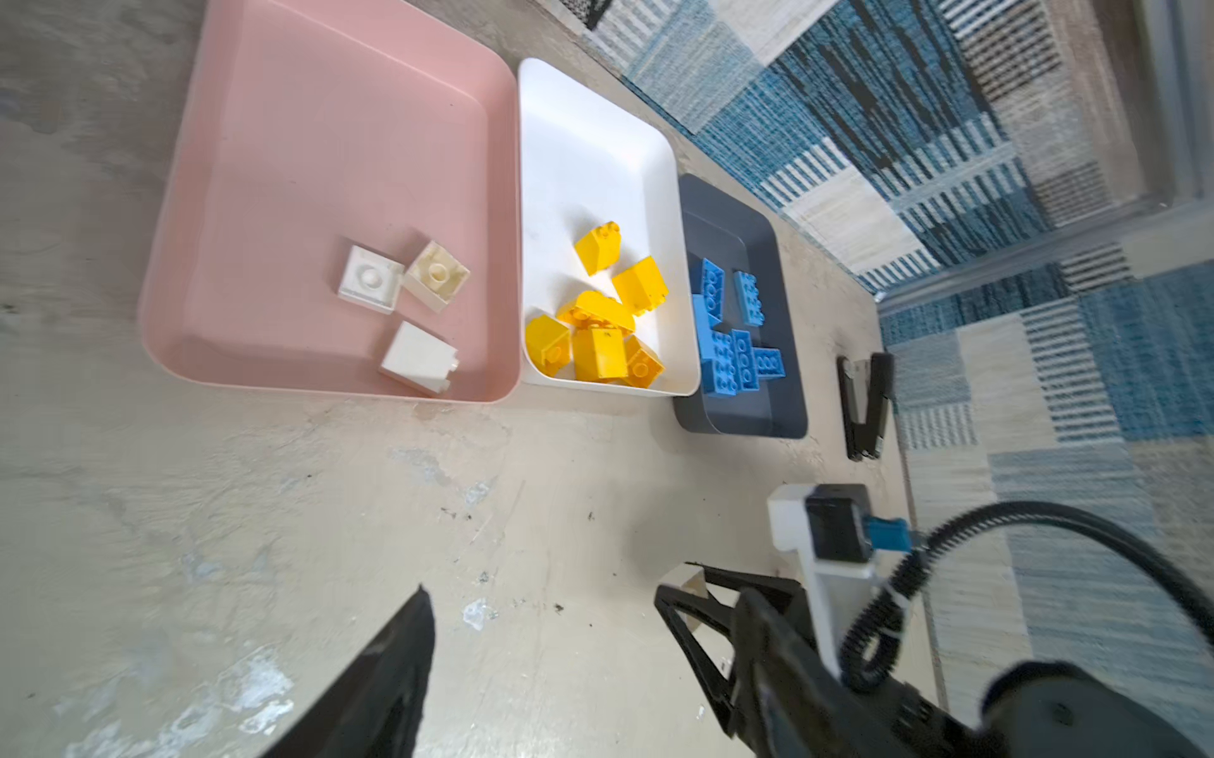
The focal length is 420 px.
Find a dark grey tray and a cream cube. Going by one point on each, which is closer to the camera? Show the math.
Dark grey tray: at (727, 230), depth ≈ 55.7 cm
Cream cube: at (436, 275), depth ≈ 29.0 cm
Compare the depths: 29.0 < 55.7
Closer to the camera: cream cube
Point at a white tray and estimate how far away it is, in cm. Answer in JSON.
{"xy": [600, 172], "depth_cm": 44.3}
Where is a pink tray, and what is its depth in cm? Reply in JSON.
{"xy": [348, 138], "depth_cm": 29.6}
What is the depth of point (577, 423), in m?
0.35
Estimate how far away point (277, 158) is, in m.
0.27
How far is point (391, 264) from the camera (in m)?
0.28
